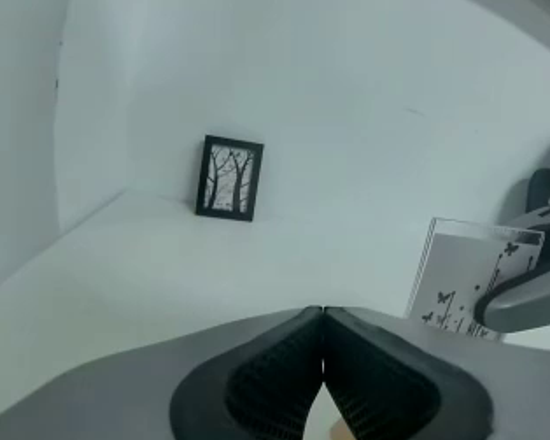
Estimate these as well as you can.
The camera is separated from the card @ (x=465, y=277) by one hundred twenty-one millimetres.
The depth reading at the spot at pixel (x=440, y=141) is four hundred eighty-nine millimetres.
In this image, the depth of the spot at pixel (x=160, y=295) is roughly three hundred fourteen millimetres.
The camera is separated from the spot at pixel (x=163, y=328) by two hundred seventy-two millimetres.
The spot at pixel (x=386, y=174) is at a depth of five hundred twenty-one millimetres.
